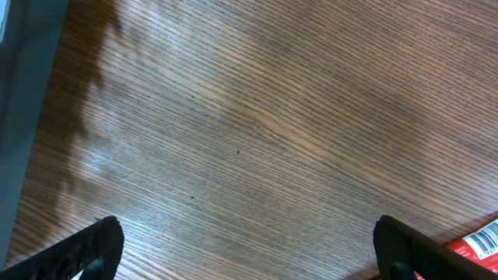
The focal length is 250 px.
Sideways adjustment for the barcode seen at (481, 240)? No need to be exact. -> Estimate: 6 inches right.
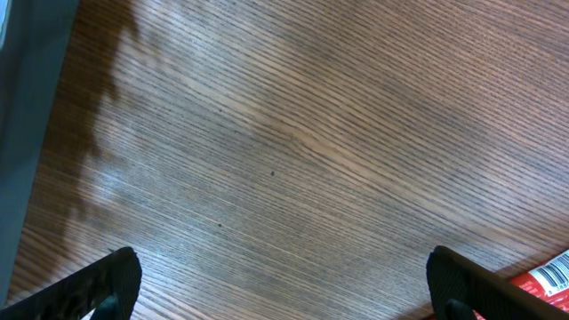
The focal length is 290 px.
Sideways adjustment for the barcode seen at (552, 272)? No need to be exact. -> Estimate: 6 inches right.
